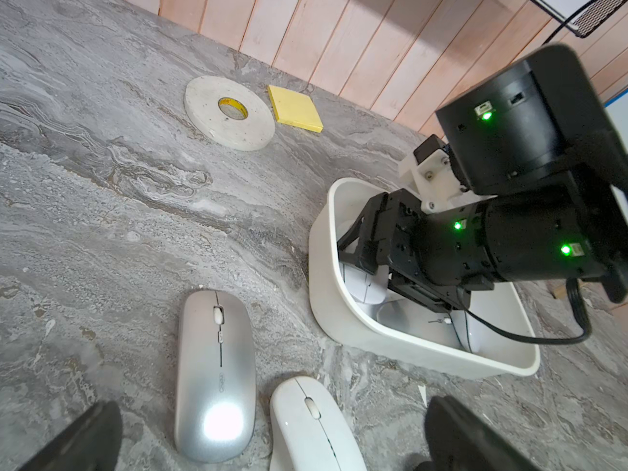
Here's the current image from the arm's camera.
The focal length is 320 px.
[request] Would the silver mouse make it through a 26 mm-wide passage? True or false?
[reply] False.
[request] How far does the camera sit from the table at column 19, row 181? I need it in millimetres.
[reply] 262 mm.
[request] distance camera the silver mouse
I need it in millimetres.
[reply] 218 mm.
